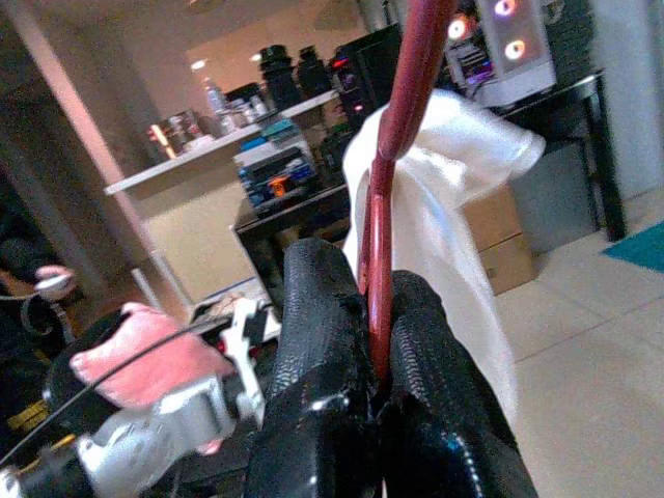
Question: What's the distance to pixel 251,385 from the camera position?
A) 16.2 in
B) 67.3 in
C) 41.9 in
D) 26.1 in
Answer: A) 16.2 in

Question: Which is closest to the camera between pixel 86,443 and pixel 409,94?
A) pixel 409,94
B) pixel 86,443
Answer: A) pixel 409,94

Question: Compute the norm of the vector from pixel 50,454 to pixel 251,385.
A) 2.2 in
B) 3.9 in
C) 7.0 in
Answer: C) 7.0 in

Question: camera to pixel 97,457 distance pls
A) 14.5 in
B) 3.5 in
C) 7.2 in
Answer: A) 14.5 in

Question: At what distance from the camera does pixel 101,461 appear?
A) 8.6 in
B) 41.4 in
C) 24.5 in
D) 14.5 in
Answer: D) 14.5 in

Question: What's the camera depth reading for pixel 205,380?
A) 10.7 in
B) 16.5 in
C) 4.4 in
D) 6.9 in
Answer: B) 16.5 in

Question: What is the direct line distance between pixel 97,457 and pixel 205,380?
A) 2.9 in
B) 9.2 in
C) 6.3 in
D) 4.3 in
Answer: D) 4.3 in

